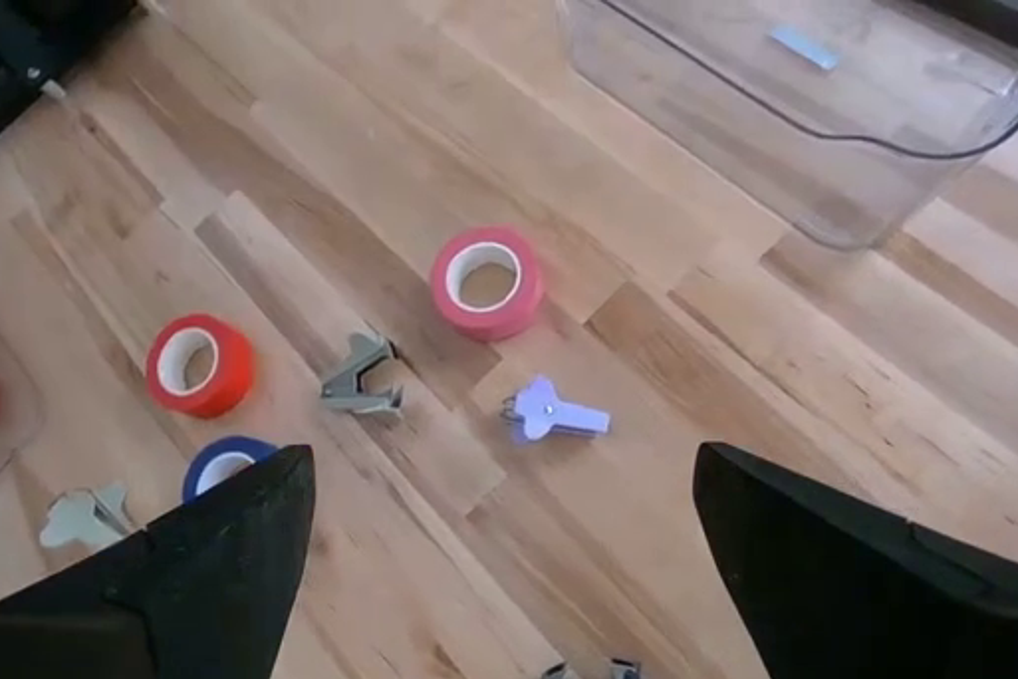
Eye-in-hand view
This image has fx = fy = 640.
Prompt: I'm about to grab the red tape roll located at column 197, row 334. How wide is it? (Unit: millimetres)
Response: 68mm

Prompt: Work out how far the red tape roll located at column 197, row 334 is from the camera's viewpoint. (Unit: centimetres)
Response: 40.7cm

